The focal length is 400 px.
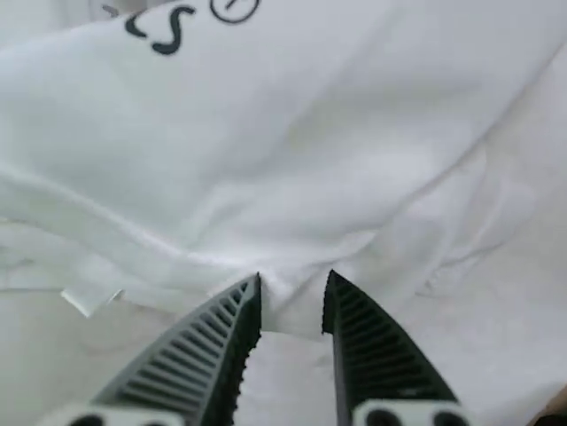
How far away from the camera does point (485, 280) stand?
0.188 m

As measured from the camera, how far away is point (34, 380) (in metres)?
0.204

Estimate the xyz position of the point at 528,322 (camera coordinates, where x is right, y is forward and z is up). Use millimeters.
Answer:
(121, 200, -55)

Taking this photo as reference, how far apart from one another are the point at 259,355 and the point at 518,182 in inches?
5.61

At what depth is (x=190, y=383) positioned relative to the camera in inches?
3.69

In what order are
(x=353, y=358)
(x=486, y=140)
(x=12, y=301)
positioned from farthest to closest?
(x=12, y=301) > (x=486, y=140) > (x=353, y=358)

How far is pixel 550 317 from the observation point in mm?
199

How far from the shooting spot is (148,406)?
0.088 meters

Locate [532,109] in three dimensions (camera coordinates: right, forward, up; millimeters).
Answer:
(95, 154, 39)

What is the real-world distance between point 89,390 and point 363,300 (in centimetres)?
16.4

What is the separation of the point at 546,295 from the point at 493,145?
8.5 cm

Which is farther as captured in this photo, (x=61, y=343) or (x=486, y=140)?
(x=61, y=343)

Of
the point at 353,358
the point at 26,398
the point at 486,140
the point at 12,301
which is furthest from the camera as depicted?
the point at 26,398

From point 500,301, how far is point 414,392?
0.128m

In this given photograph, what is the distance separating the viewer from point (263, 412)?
0.219 m

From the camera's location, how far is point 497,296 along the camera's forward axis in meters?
0.192

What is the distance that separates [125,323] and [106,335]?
12mm

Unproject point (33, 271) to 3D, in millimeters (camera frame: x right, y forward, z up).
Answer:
(-108, 172, -25)

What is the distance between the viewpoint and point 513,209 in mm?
170

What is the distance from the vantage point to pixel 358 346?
0.347ft

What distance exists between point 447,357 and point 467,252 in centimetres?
6.3

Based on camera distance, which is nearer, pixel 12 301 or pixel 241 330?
pixel 241 330

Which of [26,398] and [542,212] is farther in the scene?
[26,398]
